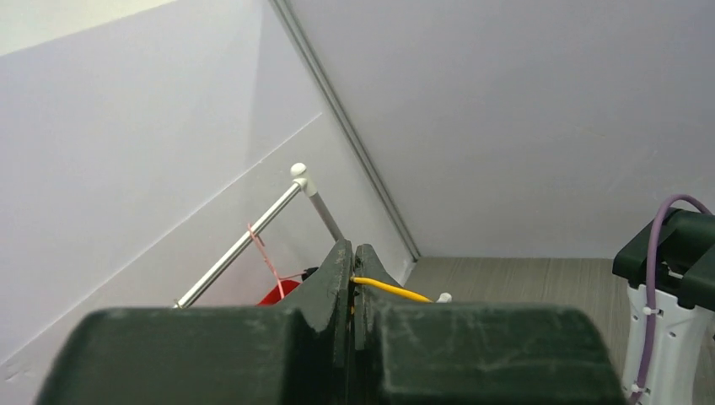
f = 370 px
**Question:** please estimate depth for the spot at pixel column 357, row 107
(in cm) Roughly is fine.
**Answer:** 100 centimeters

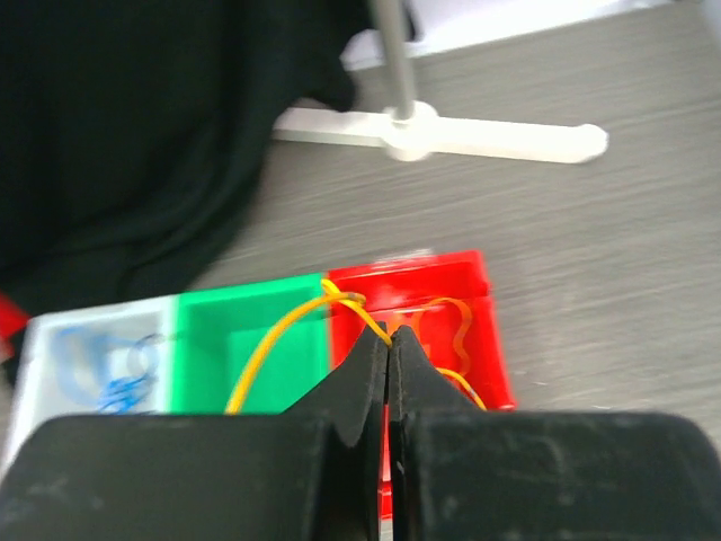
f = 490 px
**Question:** please estimate depth for the spot at pixel column 674, row 131
(in cm) Roughly is fine.
**Answer:** 46 centimeters

